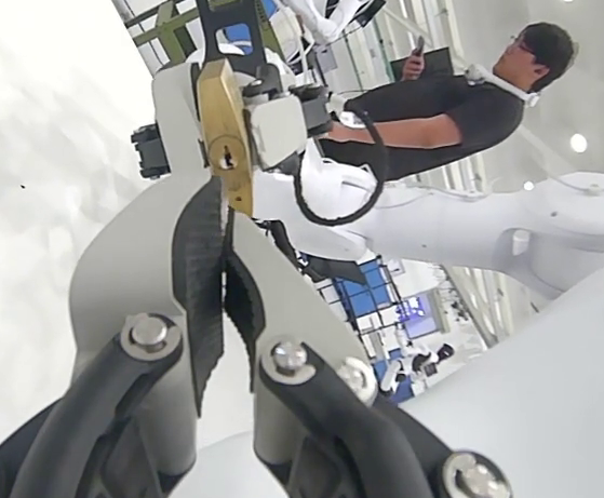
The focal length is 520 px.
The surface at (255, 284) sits 106 mm from the camera.
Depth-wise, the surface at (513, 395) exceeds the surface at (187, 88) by 239 mm.
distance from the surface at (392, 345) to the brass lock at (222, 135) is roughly 5547 mm
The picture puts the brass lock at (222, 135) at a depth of 151 mm.
